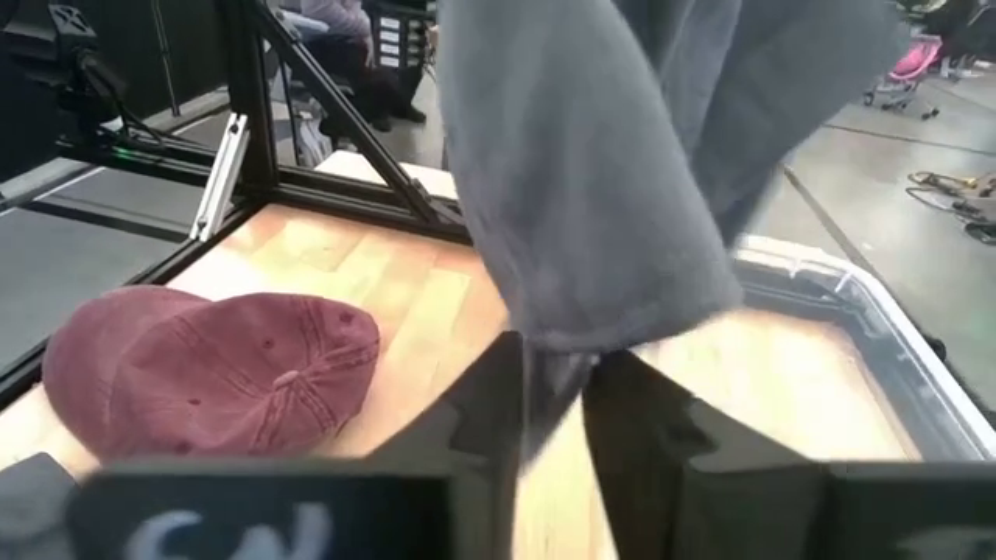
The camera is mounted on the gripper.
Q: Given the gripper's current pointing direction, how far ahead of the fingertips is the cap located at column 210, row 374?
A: 22.2 cm
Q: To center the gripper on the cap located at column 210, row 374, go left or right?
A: Left
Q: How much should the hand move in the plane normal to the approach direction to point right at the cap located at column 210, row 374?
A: 22.0 cm left / 13.9 cm down
